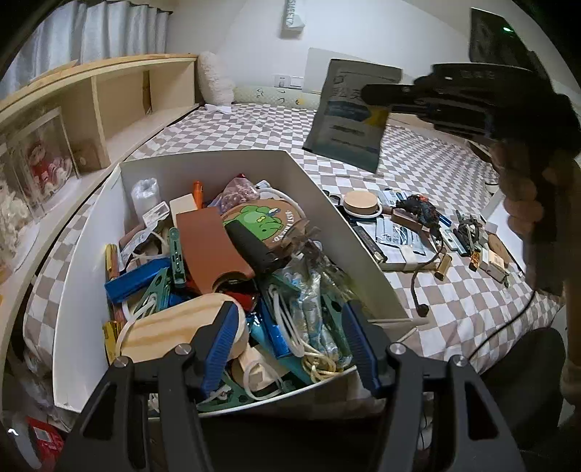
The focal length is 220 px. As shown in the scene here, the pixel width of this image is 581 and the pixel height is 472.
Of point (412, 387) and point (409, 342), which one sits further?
point (409, 342)

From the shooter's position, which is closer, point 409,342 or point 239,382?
point 239,382

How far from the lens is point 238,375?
5.37 inches

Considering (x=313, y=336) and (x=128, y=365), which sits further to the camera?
(x=313, y=336)

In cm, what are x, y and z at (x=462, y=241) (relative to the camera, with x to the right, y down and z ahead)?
(40.0, -1.6, 39.9)

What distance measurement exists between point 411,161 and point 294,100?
74.0cm

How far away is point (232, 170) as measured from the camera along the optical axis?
1.038 ft

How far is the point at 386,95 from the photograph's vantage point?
0.410 ft

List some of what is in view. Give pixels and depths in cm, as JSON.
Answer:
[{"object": "flat sachet", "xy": [349, 116], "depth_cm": 15.4}, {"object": "crowded white container", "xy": [367, 261], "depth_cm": 18.9}]

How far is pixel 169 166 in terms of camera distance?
272 mm

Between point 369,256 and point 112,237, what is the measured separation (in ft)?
0.957

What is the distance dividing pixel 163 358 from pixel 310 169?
56.5cm

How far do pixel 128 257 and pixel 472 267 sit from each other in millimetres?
577

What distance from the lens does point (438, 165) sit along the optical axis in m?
0.778

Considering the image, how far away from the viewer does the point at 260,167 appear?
329 millimetres

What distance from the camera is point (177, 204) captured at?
25.7 cm

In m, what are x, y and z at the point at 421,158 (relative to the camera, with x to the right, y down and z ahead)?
(0.594, -0.404, 0.803)

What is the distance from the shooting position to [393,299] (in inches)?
6.34
